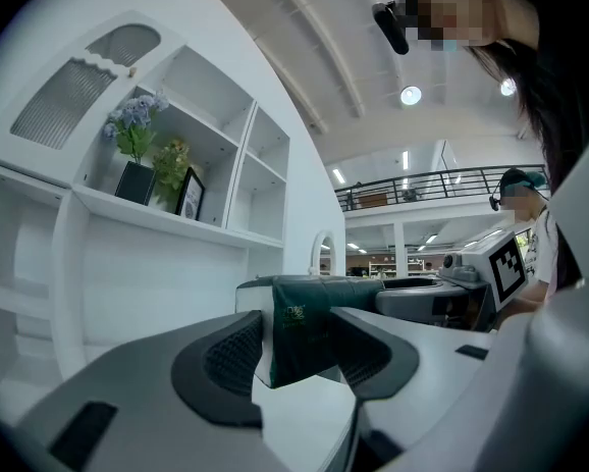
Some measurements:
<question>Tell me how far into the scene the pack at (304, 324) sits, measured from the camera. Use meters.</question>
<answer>About 0.091 m.</answer>
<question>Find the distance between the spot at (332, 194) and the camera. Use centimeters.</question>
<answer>The camera is 219.9 cm from the spot at (332, 194).</answer>
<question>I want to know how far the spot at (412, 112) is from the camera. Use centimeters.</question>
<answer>382.5 cm, roughly.</answer>
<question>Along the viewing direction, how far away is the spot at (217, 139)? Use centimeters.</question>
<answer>About 45.7 cm.</answer>
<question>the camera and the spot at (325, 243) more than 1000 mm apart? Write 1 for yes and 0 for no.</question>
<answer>1</answer>
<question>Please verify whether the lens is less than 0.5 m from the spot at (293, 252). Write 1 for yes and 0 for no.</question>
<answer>0</answer>
